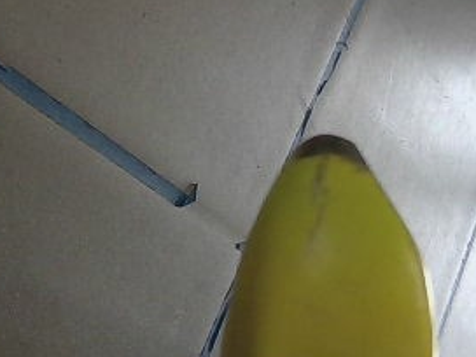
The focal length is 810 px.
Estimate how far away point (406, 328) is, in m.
0.13
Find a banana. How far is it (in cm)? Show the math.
Pixel: (328, 352)
Opposite edges: (227, 323), (433, 334)
Size in the image = √((433 - 227)² + (334 - 323)²) = 206 px
Actual size ≈ 3.5 cm
Distance from the camera = focal length × actual size / size in the image = 810 × 3.5 / 206 = 13.8 cm
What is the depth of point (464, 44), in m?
0.82
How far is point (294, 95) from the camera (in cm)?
59.5
